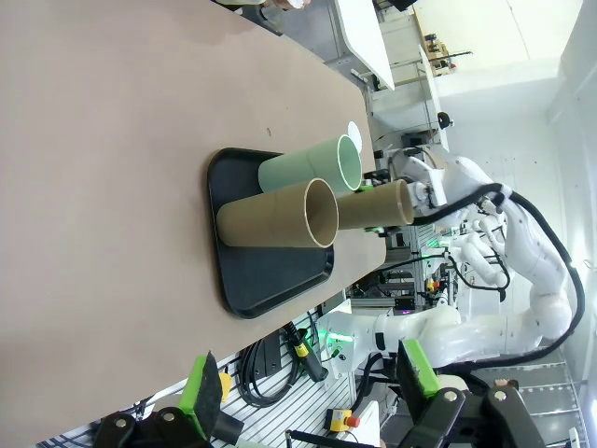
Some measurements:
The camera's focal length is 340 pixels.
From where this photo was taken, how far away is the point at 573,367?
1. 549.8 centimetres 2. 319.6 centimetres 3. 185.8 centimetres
2

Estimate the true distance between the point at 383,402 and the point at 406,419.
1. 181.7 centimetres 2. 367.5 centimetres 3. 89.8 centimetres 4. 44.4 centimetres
4

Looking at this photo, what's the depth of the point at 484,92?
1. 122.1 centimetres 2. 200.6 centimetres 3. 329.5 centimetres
3

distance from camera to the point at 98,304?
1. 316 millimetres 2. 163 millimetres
1

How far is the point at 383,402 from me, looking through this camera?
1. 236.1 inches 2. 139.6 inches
2

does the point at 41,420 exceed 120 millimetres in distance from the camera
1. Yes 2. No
1

